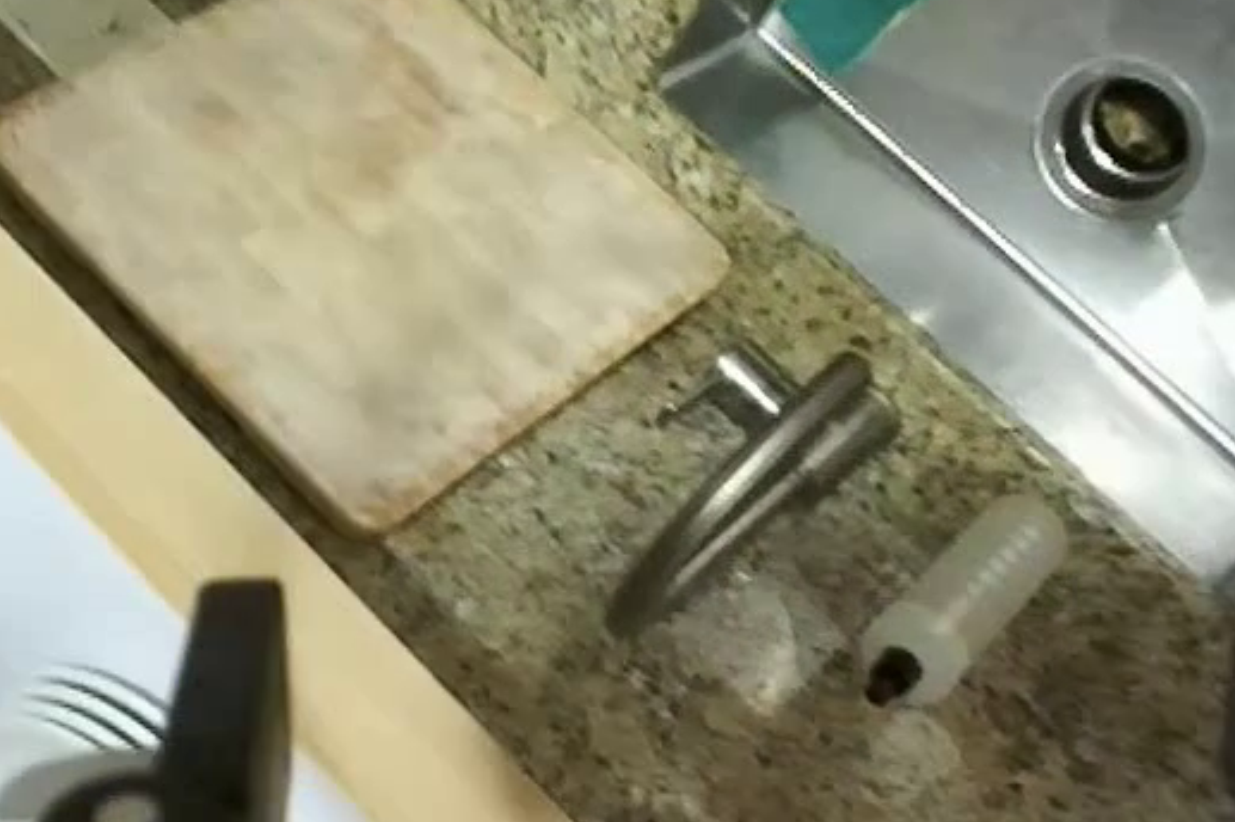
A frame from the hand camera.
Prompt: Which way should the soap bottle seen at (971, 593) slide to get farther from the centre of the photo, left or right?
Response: right

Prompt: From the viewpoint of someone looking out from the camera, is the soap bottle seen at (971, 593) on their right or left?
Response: right

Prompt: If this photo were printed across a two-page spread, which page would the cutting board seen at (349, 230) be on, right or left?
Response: left

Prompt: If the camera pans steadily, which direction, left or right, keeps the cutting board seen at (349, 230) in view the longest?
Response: left

